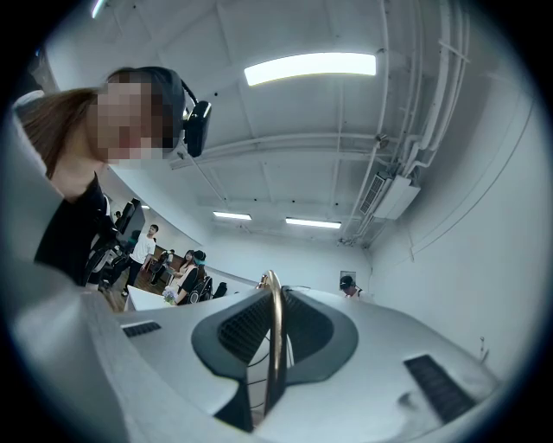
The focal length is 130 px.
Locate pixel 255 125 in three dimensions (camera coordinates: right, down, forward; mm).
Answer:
(-372, -1536, 1837)

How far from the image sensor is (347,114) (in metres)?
1.378

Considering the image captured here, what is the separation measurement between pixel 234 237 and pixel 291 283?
8.020ft

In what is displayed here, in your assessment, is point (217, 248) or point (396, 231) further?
point (217, 248)

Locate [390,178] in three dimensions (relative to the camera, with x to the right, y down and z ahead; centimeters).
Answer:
(154.1, -57.1, 142.4)

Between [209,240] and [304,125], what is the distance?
15.307 feet

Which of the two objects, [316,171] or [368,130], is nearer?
[368,130]

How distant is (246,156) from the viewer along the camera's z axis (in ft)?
7.145

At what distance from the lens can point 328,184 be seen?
2.428m

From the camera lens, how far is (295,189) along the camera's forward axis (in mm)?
2749

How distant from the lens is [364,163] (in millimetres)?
1843

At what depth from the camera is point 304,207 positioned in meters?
3.081

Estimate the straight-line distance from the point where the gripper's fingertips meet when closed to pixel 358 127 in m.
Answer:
2.271

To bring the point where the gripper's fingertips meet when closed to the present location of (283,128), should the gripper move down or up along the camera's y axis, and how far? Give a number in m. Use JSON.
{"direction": "up", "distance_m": 1.488}

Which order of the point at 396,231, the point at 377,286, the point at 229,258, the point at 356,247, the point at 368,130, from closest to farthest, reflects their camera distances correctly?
the point at 368,130, the point at 396,231, the point at 377,286, the point at 356,247, the point at 229,258

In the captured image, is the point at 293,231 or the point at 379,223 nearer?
the point at 379,223

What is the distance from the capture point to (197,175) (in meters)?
3.018

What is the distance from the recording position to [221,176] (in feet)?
9.729

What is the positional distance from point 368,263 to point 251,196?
371.5 cm

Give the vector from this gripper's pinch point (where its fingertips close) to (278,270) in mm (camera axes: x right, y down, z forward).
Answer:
(20, 1367, 3433)

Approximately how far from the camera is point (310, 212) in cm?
315.9

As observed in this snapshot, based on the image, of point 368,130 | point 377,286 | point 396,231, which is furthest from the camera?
point 377,286

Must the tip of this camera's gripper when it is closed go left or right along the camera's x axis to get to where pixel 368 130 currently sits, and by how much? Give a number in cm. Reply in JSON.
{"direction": "right", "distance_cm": 132.4}

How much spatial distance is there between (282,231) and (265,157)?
2326 mm

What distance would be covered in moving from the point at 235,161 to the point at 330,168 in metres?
1.777

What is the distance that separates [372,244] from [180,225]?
556.1cm

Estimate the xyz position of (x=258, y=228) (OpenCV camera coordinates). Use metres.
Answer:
(-0.623, 0.280, 4.141)
